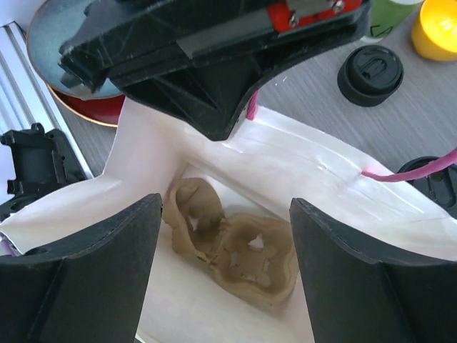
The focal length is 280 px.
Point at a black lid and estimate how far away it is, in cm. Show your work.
Position in the image: (370, 75)
Opposite edges: (349, 55), (389, 95)
Apparent span = sqrt((389 - 349)^2 + (95 - 55)^2) = 57 px
True span: about 8.6 cm
Distance = focal length * true span / apparent span = 280 * 8.6 / 57 = 42.2 cm
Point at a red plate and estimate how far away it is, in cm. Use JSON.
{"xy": [98, 111], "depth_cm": 41.9}
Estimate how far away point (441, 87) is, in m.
0.457
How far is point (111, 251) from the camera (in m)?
0.089
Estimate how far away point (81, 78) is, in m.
0.093
